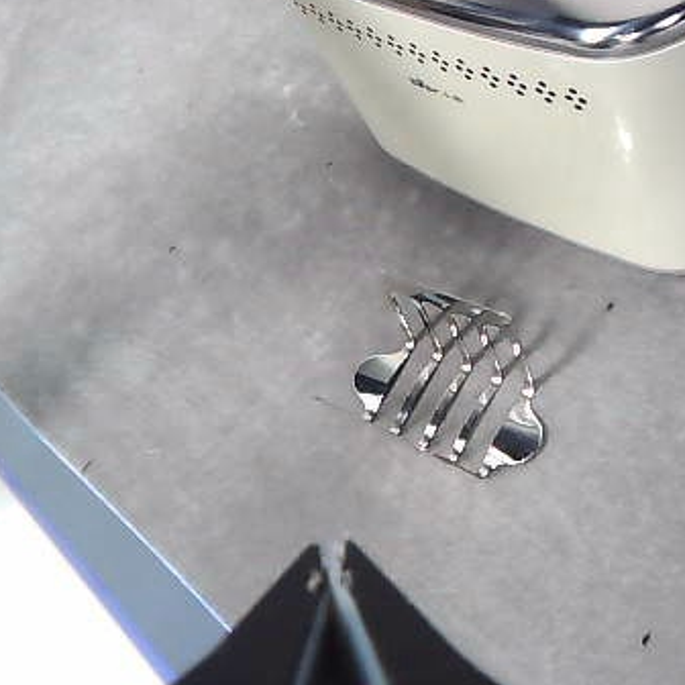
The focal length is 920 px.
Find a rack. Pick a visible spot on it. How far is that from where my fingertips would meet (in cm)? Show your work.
Where the fingertips would meet: at (339, 610), depth: about 12.3 cm
Rack: at (449, 380), depth: about 49.3 cm
Forward = object depth - fingertip depth = 49.3 - 12.3 = 37.0 cm
Right of the fingertips: about 6.2 cm
Down from the fingertips: about -3.5 cm
Total distance = sqrt(forward^2 + right^2 + down^2) = sqrt(37.0^2 + 6.2^2 + (-3.5)^2) = 37.7 cm
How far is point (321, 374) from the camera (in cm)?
53.0
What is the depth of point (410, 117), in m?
0.46
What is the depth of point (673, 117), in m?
0.34
